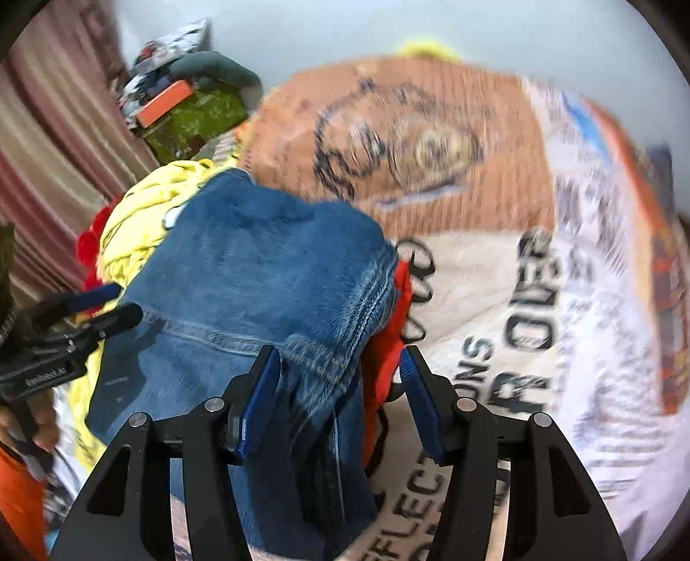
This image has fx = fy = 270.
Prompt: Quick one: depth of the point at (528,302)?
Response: Depth: 14.5 cm.

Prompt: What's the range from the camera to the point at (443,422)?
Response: About 6.8 cm.

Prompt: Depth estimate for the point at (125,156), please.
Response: Depth: 101.8 cm.

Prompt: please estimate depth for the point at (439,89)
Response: Somewhere near 29.0 cm.

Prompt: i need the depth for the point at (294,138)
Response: About 28.9 cm.

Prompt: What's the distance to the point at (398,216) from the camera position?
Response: Its depth is about 26.8 cm.

